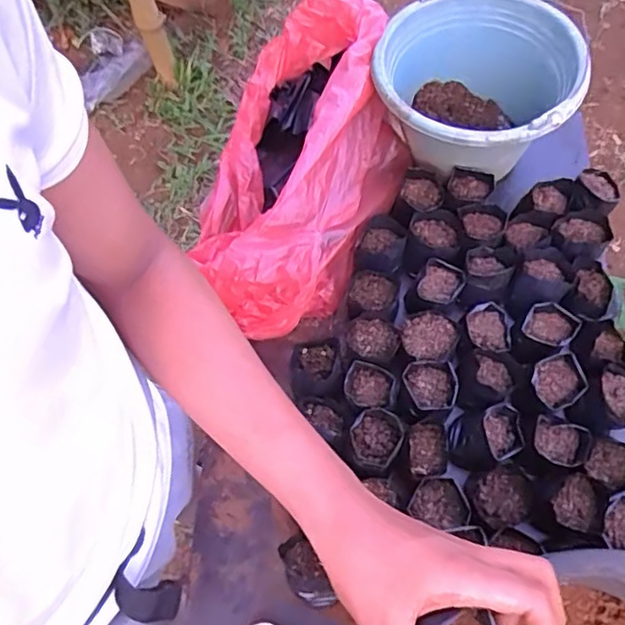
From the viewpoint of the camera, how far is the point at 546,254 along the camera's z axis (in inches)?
28.79

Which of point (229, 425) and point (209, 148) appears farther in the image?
point (209, 148)

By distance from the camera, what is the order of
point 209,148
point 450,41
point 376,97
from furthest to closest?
point 209,148
point 450,41
point 376,97

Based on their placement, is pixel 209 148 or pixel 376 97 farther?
pixel 209 148

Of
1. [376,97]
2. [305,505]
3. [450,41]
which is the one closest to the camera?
[305,505]

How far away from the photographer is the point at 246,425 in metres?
0.384

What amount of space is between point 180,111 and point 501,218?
130.9 cm

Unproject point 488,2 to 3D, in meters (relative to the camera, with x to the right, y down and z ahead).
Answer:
(0.232, -0.408, 0.782)

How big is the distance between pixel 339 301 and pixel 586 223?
1.059 ft

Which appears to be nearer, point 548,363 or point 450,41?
point 548,363

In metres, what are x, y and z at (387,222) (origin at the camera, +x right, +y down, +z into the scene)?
(0.095, -0.115, 0.759)

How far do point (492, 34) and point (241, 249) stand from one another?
1.574 ft

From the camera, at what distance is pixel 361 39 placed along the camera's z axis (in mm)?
752

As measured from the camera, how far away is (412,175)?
79.2 centimetres

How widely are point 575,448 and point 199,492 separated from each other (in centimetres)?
41.9

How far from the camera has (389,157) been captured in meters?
0.803

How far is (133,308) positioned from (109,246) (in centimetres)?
4.6

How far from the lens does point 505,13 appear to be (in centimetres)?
78.1

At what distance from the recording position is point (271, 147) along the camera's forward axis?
864 mm

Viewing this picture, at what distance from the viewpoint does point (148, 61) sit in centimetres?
181.1

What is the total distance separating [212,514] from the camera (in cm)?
67.6

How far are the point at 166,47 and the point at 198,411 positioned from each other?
1.671m

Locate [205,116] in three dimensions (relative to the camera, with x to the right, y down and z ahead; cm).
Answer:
(-32.1, -58.7, 179.4)
